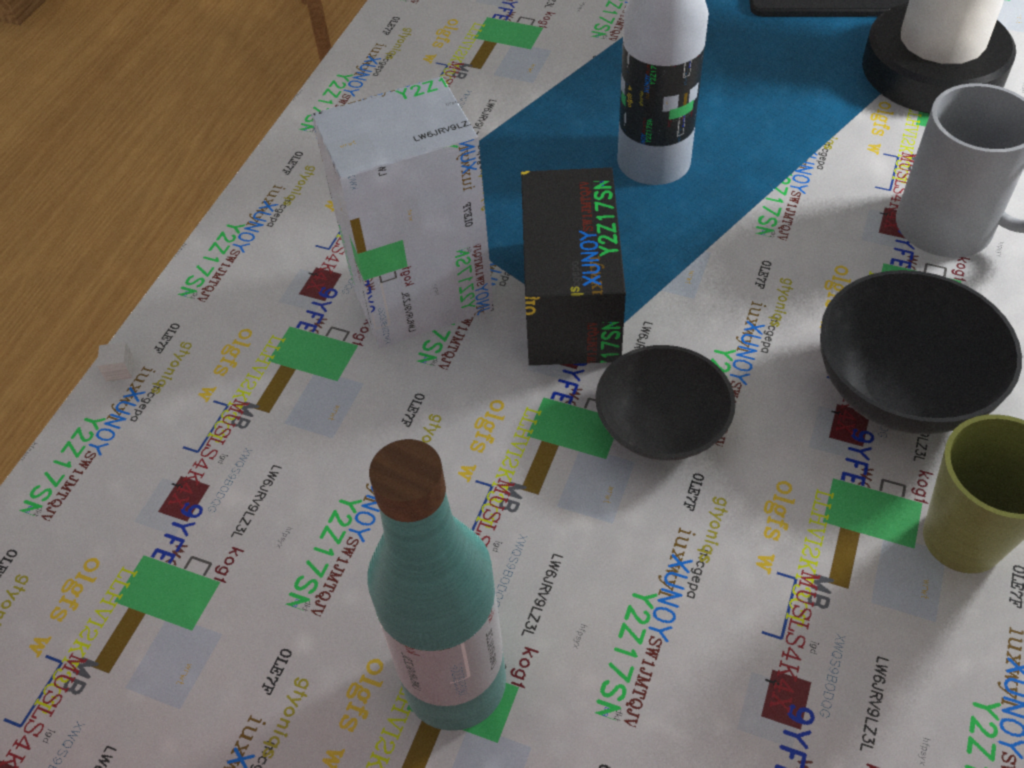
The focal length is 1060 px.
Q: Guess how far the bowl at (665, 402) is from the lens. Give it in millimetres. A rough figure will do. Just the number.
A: 726
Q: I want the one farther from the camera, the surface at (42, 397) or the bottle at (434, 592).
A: surface at (42, 397)
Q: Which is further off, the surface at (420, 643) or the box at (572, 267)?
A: box at (572, 267)
